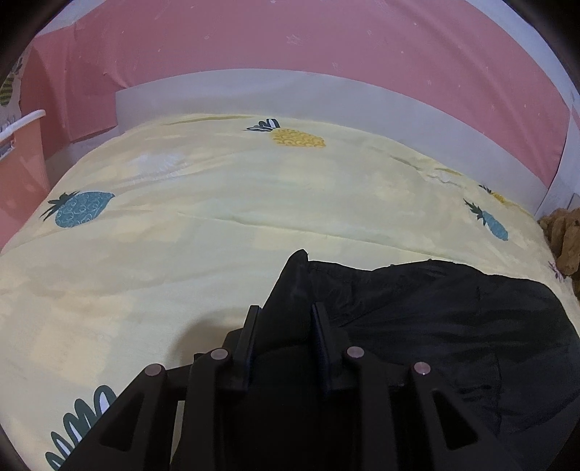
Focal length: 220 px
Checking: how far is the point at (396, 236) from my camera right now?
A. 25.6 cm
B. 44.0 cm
A. 25.6 cm
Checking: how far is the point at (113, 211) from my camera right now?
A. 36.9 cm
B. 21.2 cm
B. 21.2 cm
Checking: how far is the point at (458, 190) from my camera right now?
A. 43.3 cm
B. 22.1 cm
A. 43.3 cm
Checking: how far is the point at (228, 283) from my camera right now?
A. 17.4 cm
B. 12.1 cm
A. 17.4 cm
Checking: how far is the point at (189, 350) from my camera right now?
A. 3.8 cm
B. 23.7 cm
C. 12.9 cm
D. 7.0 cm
C. 12.9 cm
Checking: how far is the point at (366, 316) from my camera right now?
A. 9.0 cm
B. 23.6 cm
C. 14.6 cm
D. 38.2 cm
C. 14.6 cm
